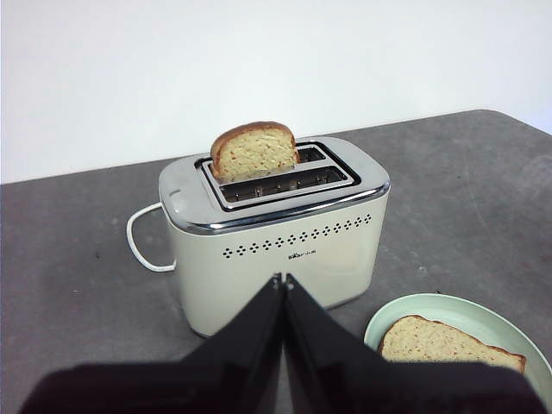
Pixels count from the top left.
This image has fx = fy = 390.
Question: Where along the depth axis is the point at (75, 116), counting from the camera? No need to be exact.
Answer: 75 cm

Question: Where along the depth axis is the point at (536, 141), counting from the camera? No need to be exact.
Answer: 95 cm

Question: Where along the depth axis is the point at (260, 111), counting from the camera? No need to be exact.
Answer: 89 cm

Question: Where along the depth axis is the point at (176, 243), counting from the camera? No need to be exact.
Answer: 39 cm

